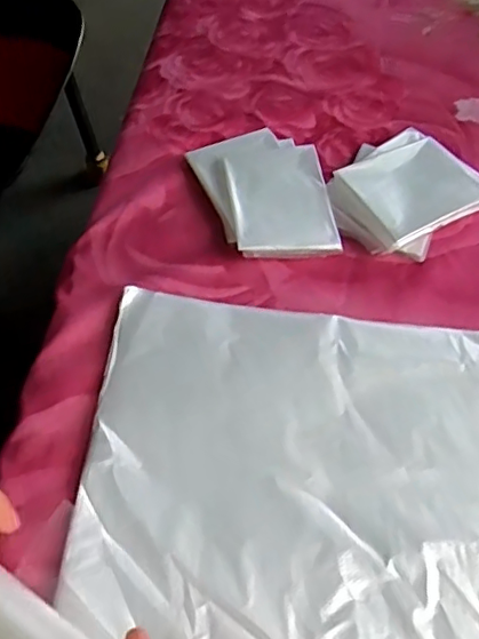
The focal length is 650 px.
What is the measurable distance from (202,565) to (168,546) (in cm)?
1.7

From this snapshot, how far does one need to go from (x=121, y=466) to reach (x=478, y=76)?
40.4cm

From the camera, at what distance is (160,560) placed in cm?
29.8

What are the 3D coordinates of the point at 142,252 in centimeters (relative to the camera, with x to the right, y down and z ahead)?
(-6.1, -4.2, 40.0)

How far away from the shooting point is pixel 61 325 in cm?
36.8

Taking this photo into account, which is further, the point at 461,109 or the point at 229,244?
the point at 461,109

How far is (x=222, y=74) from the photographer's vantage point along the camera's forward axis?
0.496 m

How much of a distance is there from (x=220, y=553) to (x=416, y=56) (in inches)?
16.10

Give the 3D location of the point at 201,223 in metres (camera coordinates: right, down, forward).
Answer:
(-0.024, -0.061, 0.408)

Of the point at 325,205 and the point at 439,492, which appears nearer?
the point at 439,492

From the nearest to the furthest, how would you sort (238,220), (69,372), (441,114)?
(69,372) < (238,220) < (441,114)

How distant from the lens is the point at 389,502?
321 mm

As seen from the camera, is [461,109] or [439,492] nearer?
[439,492]

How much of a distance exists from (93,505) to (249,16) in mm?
424

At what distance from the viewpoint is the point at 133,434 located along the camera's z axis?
0.328 m

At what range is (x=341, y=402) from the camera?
0.345 m

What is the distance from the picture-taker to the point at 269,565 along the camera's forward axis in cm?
30.1

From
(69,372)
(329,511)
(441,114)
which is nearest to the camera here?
(329,511)

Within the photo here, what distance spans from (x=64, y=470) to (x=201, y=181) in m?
0.198

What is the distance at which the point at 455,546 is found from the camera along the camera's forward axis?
0.313m

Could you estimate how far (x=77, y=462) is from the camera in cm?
32.6

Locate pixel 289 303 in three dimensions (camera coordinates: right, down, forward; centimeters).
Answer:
(2.9, -1.0, 38.7)

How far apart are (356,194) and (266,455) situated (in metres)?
0.175
